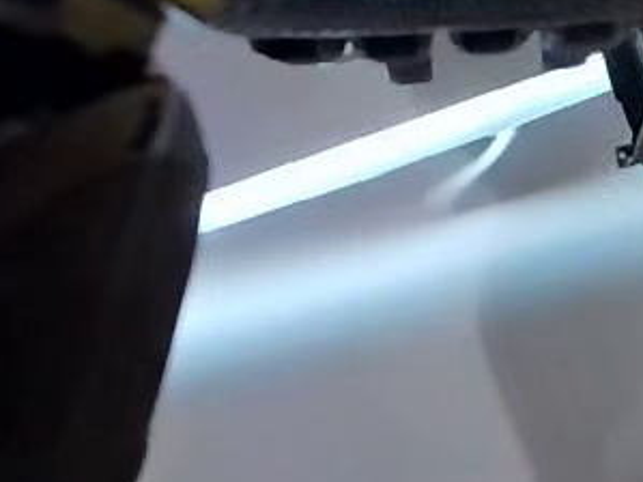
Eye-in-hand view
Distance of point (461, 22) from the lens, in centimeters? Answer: approximately 7.1 centimeters
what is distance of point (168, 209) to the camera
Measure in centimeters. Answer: approximately 6.8 centimeters
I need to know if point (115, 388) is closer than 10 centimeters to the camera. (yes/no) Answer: yes
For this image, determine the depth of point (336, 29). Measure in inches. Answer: approximately 2.9 inches
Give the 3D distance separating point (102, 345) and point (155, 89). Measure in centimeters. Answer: approximately 2.4 centimeters
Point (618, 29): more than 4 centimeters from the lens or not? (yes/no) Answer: yes
